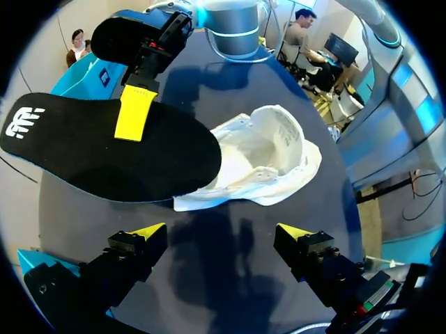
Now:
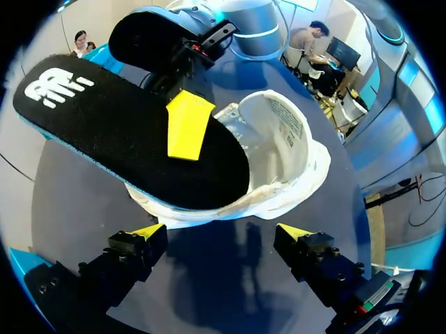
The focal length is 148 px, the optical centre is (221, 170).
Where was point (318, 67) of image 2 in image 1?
[316, 64]
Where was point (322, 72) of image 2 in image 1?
[319, 68]
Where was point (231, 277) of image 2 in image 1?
[226, 264]
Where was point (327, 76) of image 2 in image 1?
[324, 72]
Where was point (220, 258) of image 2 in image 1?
[216, 246]
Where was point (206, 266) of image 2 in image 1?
[204, 254]
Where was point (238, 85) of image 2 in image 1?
[233, 85]
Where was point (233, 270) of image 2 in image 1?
[228, 257]
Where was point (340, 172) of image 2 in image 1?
[330, 168]
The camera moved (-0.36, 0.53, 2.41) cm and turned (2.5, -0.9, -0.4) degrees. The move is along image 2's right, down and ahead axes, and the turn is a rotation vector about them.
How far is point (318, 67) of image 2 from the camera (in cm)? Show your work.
Same point in image 1: (316, 64)
Lens distortion: too large to triangulate
Depth by eye ≈ 117.2 cm
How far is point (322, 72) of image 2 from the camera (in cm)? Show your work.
Same point in image 1: (319, 68)
Lens distortion: too large to triangulate
Depth by eye ≈ 123.3 cm
